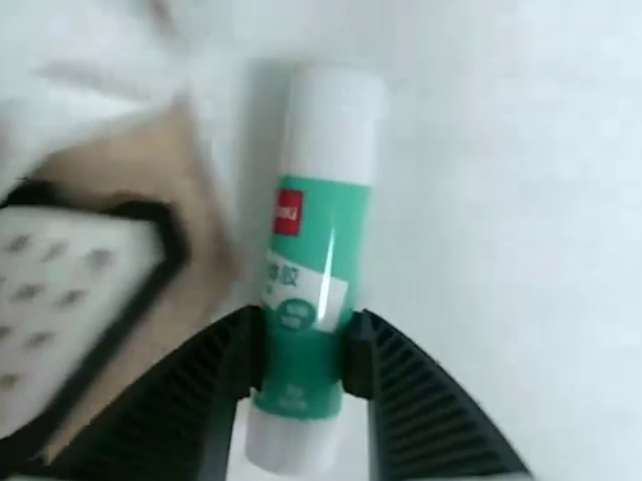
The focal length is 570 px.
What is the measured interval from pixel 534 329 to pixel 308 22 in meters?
0.097

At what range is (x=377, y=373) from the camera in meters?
0.111

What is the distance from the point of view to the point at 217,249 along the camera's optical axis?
0.502ft

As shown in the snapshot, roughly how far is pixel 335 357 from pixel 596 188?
0.252ft

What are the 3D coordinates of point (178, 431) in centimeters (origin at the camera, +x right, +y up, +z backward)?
(-2.3, -3.1, -9.4)

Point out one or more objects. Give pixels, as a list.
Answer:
- white perforated plate (21, 318)

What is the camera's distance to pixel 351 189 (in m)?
0.132

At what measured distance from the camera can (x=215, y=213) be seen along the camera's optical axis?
0.151 metres

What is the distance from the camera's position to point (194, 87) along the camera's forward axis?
14.5 cm

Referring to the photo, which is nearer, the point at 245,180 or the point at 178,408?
the point at 178,408

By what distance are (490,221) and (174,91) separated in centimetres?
8.6

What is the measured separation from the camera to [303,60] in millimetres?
144

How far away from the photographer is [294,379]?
0.431 feet

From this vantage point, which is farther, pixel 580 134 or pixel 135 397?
pixel 580 134

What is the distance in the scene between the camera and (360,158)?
13.2cm

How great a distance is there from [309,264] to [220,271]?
0.116 feet

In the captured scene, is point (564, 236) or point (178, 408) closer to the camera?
point (178, 408)

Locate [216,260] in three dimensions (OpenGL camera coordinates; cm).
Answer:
(-2.8, -0.5, -15.4)
